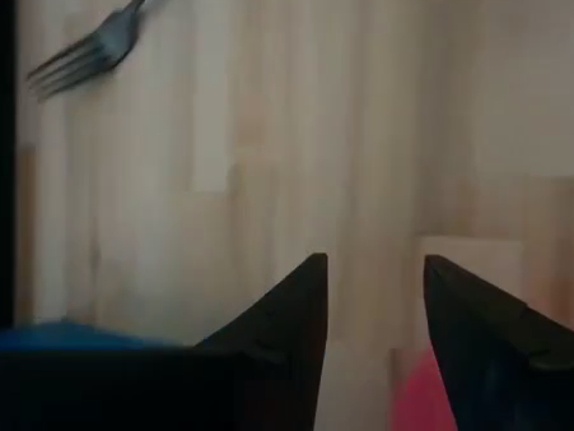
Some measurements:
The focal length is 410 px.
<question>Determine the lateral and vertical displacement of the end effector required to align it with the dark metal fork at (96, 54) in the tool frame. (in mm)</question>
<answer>left 153 mm and up 57 mm</answer>
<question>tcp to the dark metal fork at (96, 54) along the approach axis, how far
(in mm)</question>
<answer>147 mm</answer>
